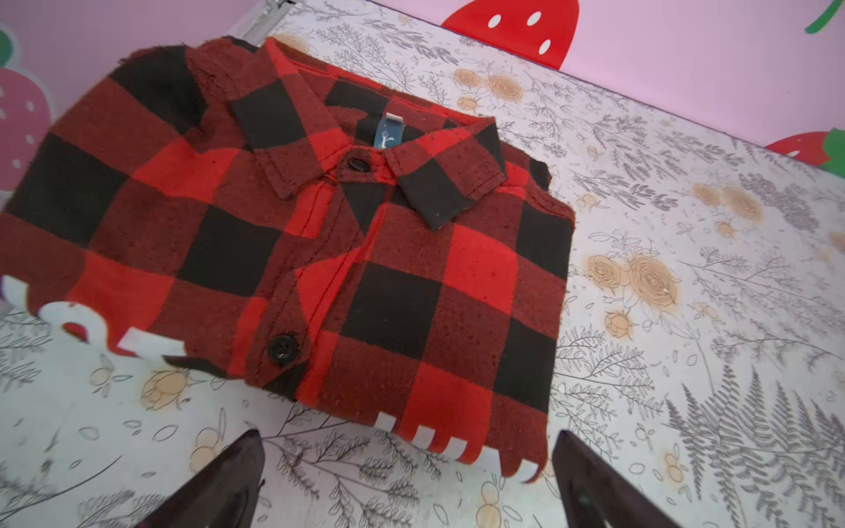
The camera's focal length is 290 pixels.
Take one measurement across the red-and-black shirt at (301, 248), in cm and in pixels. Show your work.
Real size: about 19.3 cm
Endpoints: (258, 387), (356, 75)
Size in pixels = sqrt((356 - 258)^2 + (387 - 75)^2) = 327 px
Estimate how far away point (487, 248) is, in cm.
16.2
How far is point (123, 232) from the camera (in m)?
0.135
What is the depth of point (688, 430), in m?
0.176
